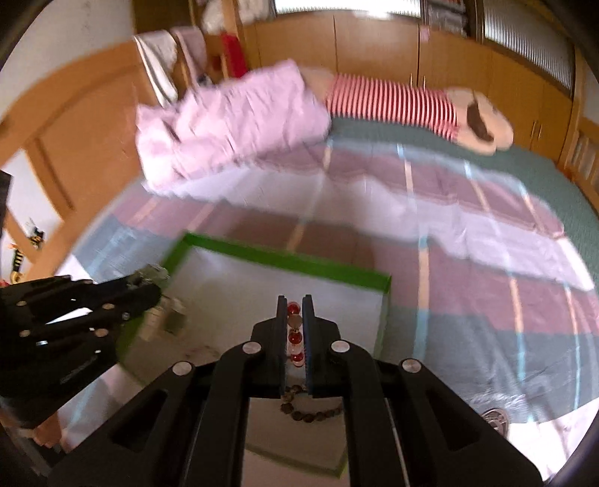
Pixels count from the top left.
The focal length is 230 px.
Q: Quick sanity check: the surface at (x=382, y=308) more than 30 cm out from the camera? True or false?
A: false
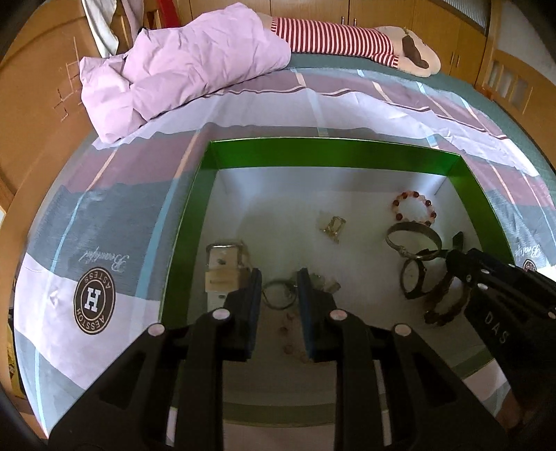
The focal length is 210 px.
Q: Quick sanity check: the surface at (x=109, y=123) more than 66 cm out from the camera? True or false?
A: false
